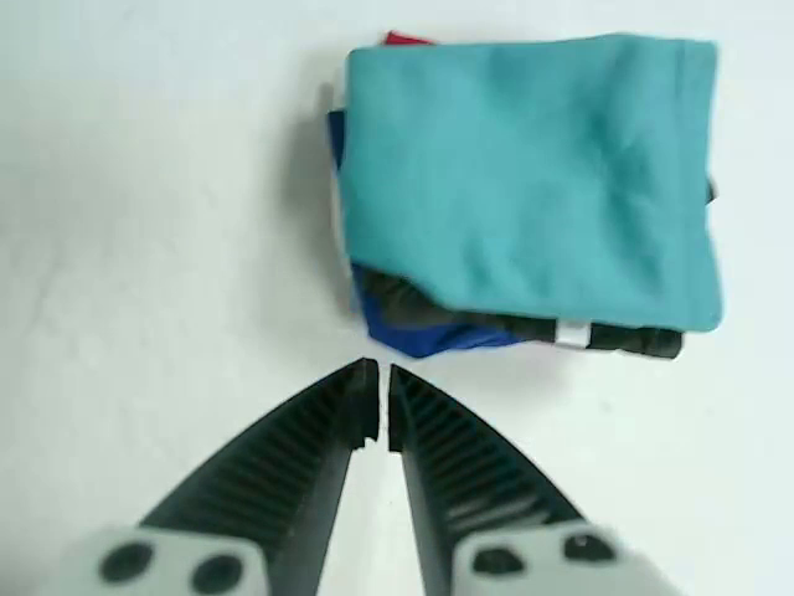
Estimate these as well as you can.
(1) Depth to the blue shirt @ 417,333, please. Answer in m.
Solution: I'd estimate 0.260 meters.
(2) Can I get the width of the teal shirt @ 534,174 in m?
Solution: It's about 0.180 meters across.
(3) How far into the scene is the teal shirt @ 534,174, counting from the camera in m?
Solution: It's 0.265 meters away.
